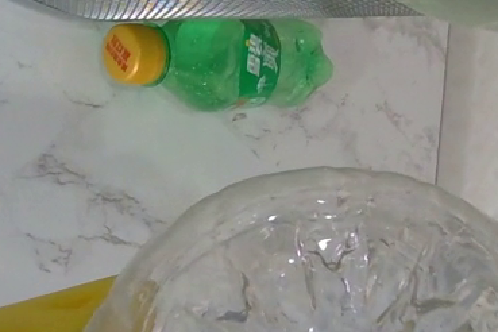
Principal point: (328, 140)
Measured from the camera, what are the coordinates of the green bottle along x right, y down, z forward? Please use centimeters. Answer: (-6.2, -4.3, 28.8)
